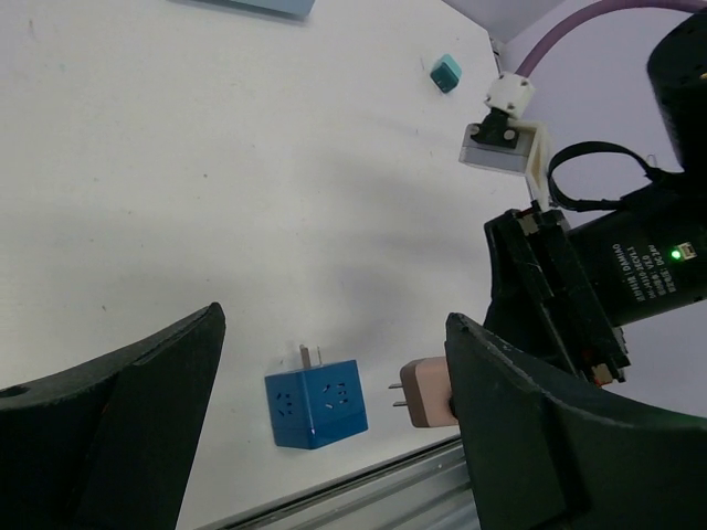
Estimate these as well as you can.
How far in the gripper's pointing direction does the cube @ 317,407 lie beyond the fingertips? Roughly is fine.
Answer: 2 inches.
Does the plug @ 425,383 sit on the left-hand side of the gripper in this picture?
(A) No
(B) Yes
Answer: (A) No
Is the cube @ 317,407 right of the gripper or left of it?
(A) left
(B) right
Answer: (A) left
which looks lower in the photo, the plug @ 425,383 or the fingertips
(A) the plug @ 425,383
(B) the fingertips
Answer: (A) the plug @ 425,383
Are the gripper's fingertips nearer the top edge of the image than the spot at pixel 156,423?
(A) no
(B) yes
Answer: (B) yes
